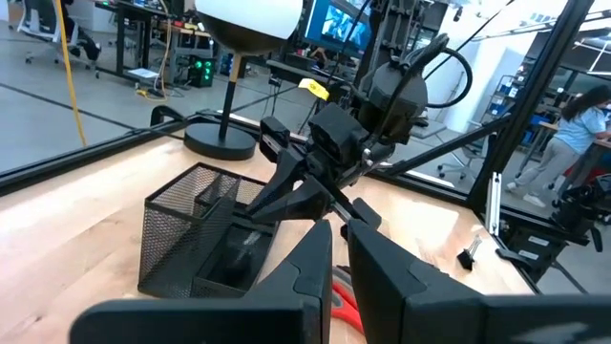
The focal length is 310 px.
How much extra depth does the surface at (293, 124) have over the surface at (391, 238)? Use centimetres. Leave out the unit. 317.4
Need the farther of the surface at (464, 216) and the surface at (130, 185) from the camera. surface at (464, 216)
From the camera, how far is the surface at (145, 256)? Use centimetres. Leave out the unit. 27.3
how far away is the surface at (94, 21) from the camera in this shot
Use centimetres. Leave out the unit. 419.5
